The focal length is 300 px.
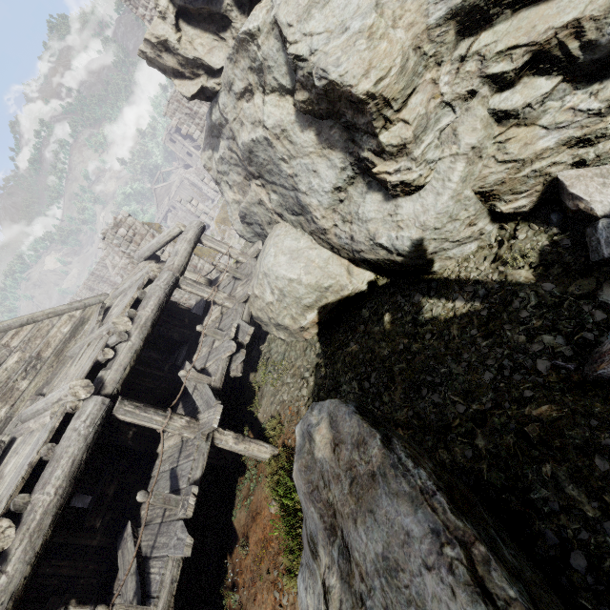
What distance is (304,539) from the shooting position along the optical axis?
10.9 ft

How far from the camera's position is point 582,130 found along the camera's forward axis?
411cm

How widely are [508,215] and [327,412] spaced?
467 centimetres

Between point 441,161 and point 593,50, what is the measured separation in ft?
6.36

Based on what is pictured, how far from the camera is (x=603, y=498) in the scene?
319 cm

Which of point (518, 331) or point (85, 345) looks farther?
point (85, 345)

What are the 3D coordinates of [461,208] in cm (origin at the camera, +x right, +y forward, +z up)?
(266, 518, 164)

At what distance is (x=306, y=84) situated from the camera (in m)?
5.27

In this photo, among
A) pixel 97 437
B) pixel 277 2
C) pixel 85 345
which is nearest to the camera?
pixel 277 2

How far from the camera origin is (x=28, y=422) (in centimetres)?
619

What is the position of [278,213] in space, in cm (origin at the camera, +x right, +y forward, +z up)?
(-78, 913, 275)

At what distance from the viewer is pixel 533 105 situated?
424 centimetres

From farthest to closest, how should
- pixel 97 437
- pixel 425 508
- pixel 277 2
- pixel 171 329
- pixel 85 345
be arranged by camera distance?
pixel 171 329, pixel 85 345, pixel 97 437, pixel 277 2, pixel 425 508

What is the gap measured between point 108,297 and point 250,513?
7.63m

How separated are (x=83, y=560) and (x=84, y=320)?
19.2 feet

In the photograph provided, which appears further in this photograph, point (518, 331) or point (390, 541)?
point (518, 331)

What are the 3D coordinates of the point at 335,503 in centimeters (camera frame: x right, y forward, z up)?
(27, 278, -181)

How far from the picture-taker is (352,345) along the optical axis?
7375mm

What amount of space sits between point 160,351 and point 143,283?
4.95 metres

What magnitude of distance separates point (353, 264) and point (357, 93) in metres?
3.91

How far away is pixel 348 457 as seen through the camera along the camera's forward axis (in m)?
2.85

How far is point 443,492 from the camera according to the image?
7.06ft

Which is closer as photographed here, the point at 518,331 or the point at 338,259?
the point at 518,331
